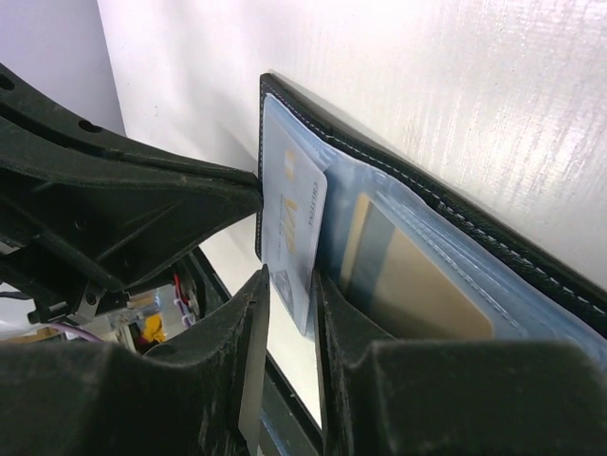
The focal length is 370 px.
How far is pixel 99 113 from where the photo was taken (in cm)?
59.8

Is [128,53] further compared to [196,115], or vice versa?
[128,53]

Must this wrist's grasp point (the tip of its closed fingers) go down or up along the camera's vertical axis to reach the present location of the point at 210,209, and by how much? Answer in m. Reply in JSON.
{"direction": "up", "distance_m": 0.029}

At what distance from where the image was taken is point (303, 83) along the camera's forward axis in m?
0.14

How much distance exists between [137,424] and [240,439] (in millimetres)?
51

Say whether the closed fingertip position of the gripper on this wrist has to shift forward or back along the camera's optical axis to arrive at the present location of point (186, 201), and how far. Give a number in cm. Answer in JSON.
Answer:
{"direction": "forward", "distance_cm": 1.9}

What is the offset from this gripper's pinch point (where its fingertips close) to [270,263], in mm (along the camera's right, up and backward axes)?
(-12, 3, -37)

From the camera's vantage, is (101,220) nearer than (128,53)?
Yes

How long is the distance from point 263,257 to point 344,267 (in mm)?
76

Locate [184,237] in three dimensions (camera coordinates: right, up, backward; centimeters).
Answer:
(-5.9, -0.4, -18.2)

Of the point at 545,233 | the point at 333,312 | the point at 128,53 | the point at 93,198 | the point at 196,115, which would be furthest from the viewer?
the point at 128,53

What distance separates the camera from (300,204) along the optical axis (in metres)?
0.14

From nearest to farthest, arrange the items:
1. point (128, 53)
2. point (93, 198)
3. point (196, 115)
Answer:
point (93, 198) < point (196, 115) < point (128, 53)

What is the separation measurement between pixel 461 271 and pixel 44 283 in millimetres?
168

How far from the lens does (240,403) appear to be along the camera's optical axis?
0.09m

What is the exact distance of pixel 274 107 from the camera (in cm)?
14.5

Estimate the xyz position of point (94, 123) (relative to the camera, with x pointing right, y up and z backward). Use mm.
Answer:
(-346, 174, -602)

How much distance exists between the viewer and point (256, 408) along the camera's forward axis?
11.1 cm

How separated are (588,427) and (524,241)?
58mm

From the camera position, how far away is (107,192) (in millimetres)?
156

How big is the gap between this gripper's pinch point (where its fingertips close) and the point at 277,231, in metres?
0.03

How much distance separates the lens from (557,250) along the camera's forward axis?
0.250 ft

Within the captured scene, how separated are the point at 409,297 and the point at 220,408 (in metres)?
0.06

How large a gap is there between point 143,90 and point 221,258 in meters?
0.22

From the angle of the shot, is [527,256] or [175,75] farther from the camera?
[175,75]

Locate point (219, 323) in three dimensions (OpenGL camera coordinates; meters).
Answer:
(-0.021, -0.023, -0.092)

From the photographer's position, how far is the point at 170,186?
0.16 m
